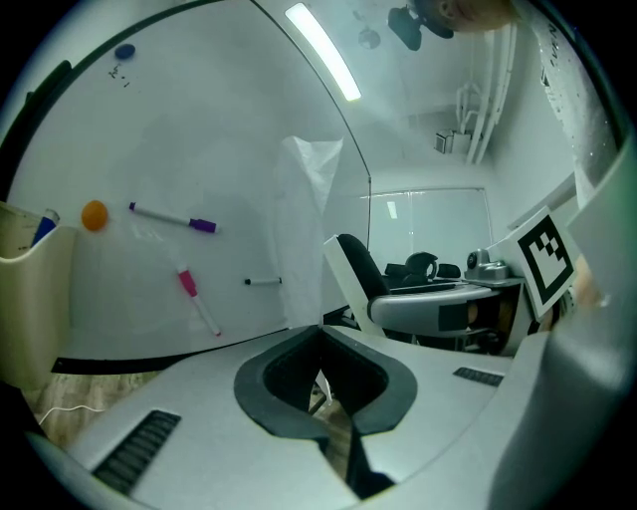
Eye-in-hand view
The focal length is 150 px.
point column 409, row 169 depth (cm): 219.5
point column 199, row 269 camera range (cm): 16.5
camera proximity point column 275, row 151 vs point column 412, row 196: point column 275, row 151
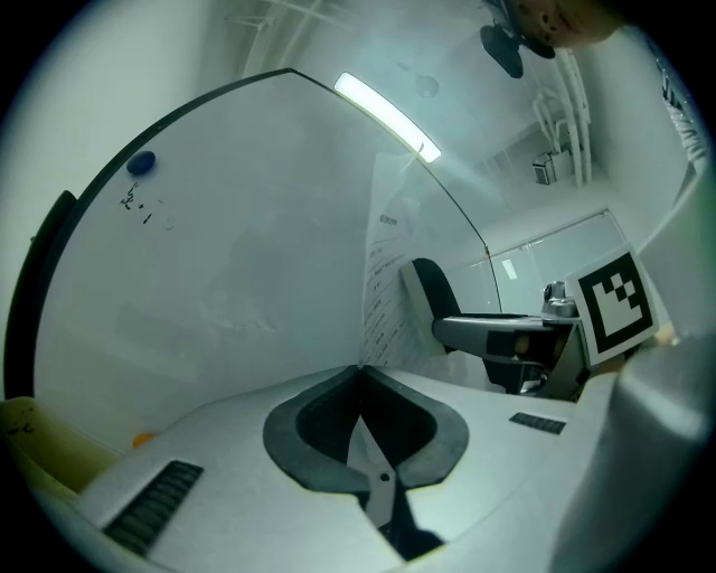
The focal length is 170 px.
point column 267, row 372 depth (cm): 11.2
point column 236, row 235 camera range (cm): 12.1
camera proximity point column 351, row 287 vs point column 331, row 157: point column 351, row 287
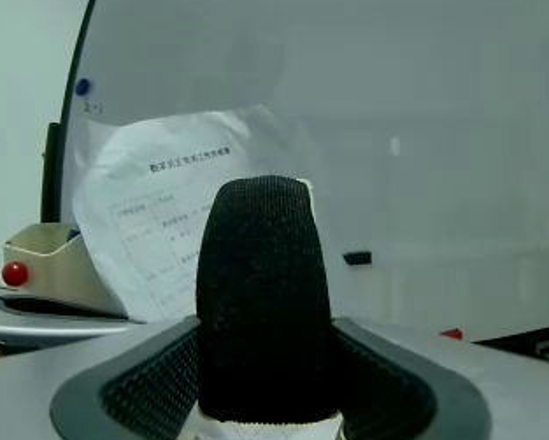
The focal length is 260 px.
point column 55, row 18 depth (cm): 78.7
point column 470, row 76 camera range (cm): 26.4
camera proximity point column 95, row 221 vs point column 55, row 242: point column 95, row 221
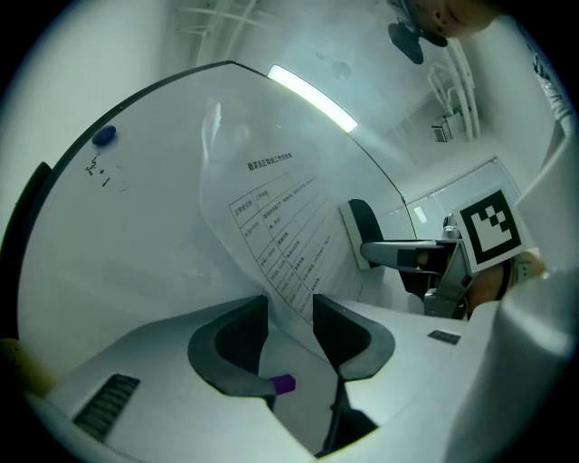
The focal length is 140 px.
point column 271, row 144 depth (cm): 18.0
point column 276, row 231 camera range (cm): 13.3
